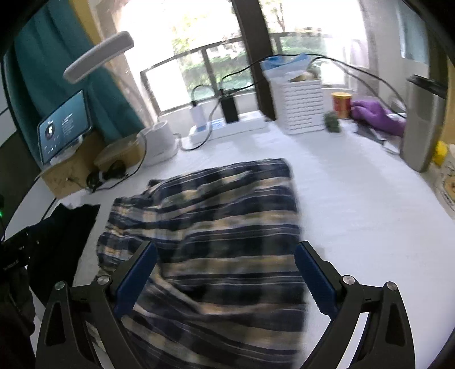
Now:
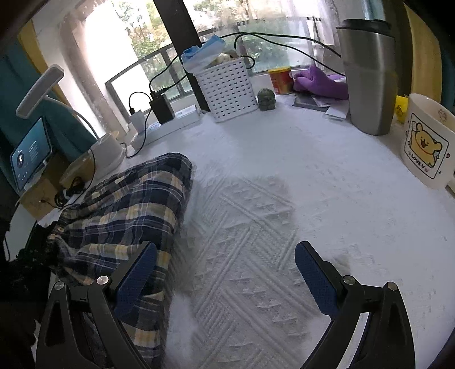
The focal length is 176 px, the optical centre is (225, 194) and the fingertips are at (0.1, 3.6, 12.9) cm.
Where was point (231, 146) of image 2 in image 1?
[313, 161]
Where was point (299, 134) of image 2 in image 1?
[366, 161]
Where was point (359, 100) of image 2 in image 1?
[412, 142]
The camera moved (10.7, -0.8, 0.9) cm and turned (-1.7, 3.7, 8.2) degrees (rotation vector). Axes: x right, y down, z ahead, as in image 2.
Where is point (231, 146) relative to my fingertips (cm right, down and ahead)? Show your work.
Same point in image 1: (313, 161)
Lens distortion: too large to triangulate
Depth by eye ≈ 25.8 cm
Right of the camera ≈ 0.9 cm
Down from the camera ≈ -7.3 cm
From the fingertips = (right, down, depth) − fingertips = (0.9, -7.3, 25.8) − (0.1, 3.6, 12.9) = (0.8, -10.9, 12.9) cm
Between the fingers? no
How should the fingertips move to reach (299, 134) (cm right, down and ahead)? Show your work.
Same point in image 1: (366, 161)
Lens distortion: too large to triangulate
Depth by eye ≈ 22.4 cm
Right of the camera ≈ 10.5 cm
Down from the camera ≈ -8.6 cm
From the fingertips = (right, down, depth) − fingertips = (10.5, -8.6, 22.4) − (0.1, 3.6, 12.9) = (10.4, -12.2, 9.5) cm
Between the fingers? no
